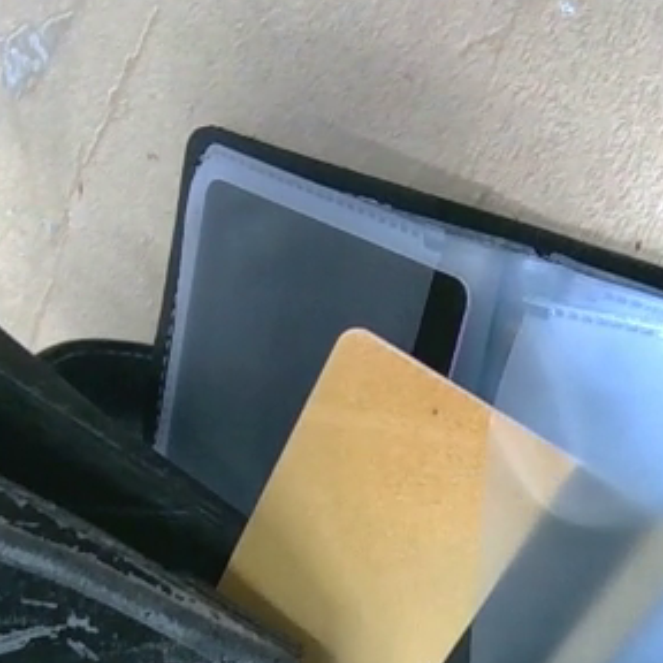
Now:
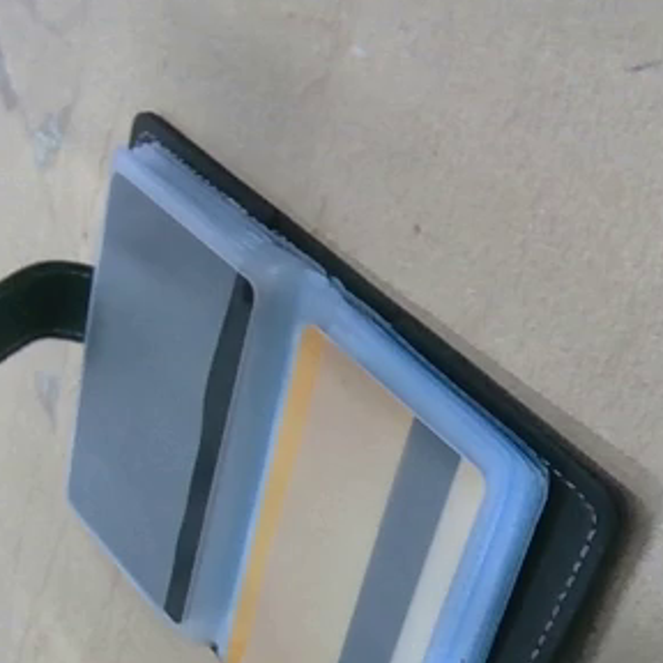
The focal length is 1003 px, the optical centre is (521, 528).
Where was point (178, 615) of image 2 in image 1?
out of view
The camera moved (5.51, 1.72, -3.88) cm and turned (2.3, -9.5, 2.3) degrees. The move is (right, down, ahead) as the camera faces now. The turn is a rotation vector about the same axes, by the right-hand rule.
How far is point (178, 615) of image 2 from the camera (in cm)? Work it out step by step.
Match in image 1: out of view, so can't triangulate
Depth: about 22.7 cm
